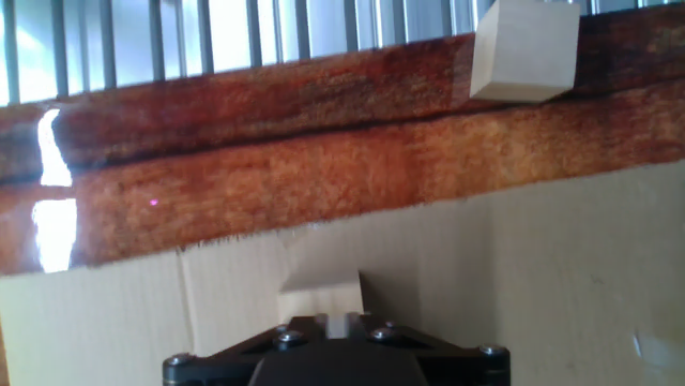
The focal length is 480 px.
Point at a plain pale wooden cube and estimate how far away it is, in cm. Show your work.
Location: (527, 33)
Edges: (476, 47), (576, 55)
Size in pixels = √((576 − 476)² + (55 − 47)²) = 100 px
Physical size ≈ 7.3 cm
Depth = focal length × physical size ÷ size in pixels = 480 × 7.3 ÷ 100 = 35.0 cm
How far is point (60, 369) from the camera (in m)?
0.386
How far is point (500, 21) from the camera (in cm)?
33.9
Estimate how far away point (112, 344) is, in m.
0.387
